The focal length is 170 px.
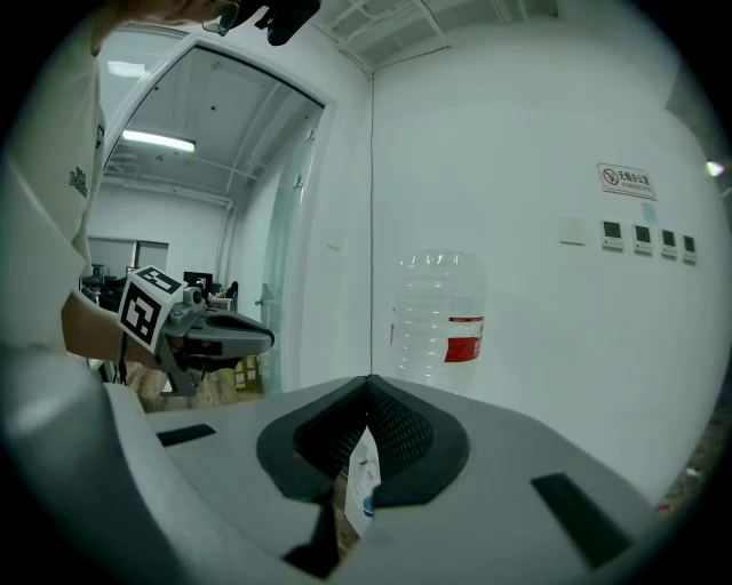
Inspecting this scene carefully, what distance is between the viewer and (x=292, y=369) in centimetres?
78.5

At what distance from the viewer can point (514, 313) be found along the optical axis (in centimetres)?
44.2

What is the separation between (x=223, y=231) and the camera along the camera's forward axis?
3.089m

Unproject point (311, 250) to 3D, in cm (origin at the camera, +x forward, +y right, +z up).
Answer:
(81.0, -27.1, 20.1)

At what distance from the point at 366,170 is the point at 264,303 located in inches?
47.27

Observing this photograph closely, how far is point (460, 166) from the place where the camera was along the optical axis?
54.9 centimetres

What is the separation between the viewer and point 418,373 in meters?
0.375

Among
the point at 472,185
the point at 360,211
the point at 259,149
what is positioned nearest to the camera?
the point at 472,185

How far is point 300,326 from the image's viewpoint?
0.802 meters

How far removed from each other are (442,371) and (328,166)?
3.442ft

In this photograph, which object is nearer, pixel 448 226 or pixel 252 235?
pixel 448 226

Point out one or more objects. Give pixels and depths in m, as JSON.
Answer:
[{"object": "bottle", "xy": [440, 320], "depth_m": 0.344}]

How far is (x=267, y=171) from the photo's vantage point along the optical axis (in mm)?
2384

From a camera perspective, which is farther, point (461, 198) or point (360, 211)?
point (360, 211)

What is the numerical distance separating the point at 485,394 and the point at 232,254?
4.661 m

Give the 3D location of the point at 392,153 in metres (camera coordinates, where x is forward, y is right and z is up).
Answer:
(0.754, 0.133, 0.720)

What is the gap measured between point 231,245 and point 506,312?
4.644 m

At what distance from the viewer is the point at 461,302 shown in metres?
0.339
